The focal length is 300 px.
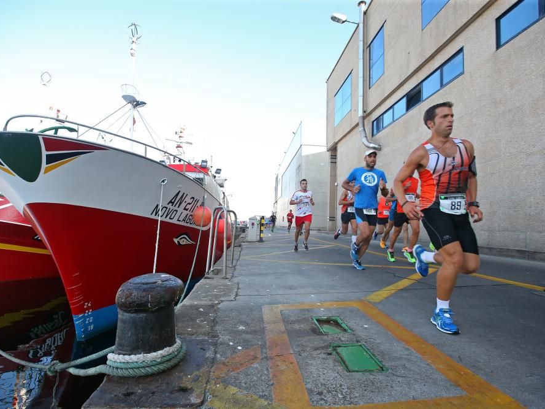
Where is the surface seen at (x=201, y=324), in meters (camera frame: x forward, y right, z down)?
(2.40, -0.57, 0.95)

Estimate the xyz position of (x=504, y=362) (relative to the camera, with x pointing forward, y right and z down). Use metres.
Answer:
(1.87, 1.39, 0.95)

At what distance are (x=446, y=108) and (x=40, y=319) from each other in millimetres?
6091

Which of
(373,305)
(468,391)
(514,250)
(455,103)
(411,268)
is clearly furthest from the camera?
(455,103)

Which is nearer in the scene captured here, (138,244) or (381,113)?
(138,244)

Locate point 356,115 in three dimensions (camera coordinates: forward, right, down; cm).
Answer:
(1683, 459, -488)

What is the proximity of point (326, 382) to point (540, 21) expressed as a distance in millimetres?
8542

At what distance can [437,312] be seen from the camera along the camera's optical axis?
2.48m

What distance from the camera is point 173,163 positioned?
8.69m

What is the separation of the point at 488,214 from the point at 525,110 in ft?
7.90

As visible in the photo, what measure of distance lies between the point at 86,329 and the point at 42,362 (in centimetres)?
60

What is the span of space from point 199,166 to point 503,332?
7.00 metres

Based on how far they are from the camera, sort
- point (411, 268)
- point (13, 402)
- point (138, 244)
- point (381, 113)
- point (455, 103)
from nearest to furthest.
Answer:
point (13, 402)
point (138, 244)
point (411, 268)
point (455, 103)
point (381, 113)

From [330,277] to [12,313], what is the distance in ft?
17.1

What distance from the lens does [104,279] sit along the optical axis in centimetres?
390

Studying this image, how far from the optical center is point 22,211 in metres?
3.49

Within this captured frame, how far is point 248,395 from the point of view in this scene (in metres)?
1.49

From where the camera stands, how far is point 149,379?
161cm

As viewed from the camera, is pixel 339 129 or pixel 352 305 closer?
pixel 352 305

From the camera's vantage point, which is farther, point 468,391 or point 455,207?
point 455,207

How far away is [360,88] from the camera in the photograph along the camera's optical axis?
15.8 meters

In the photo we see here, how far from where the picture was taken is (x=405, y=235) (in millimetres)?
7391

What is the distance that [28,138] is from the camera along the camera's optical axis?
10.4ft
